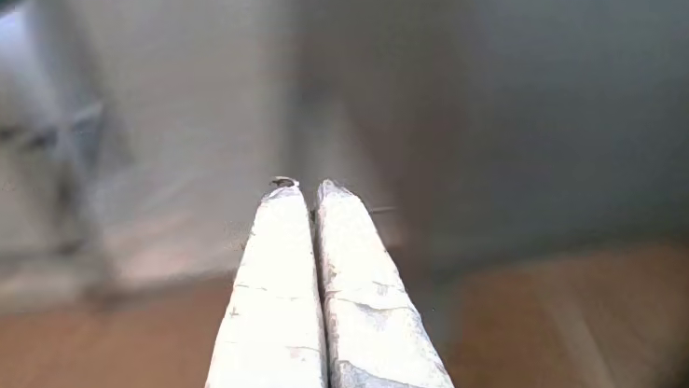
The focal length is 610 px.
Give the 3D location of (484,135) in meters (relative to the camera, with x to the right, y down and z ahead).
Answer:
(0.073, -0.030, 0.342)

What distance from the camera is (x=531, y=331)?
104.9cm

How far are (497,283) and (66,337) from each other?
0.762m

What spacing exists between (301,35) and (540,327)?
2.296 feet

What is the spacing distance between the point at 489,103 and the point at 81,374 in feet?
2.775

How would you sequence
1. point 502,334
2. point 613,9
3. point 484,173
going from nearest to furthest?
point 613,9, point 484,173, point 502,334

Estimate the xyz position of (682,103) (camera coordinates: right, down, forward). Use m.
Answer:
(0.186, -0.050, 0.373)

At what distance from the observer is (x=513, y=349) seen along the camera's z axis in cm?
102.1

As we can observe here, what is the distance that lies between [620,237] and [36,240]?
1.048 metres

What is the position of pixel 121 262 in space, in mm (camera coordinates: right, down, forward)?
(-419, 128, 1092)

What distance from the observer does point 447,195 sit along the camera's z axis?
1.203ft

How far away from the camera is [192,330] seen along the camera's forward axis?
1000 mm

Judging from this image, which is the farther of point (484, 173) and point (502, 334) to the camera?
point (502, 334)

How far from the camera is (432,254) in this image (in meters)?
0.402

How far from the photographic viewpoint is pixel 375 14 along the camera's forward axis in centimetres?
62.7

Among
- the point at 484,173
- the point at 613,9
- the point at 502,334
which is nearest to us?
the point at 613,9

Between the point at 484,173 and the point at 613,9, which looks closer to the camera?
the point at 613,9

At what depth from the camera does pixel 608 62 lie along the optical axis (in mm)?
332

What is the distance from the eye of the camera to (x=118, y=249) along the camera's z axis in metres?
1.113

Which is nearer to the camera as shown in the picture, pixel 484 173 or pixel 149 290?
pixel 484 173

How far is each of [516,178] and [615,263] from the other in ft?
2.966

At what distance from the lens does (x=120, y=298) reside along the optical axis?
3.390 ft

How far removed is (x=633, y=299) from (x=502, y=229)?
82.9 centimetres
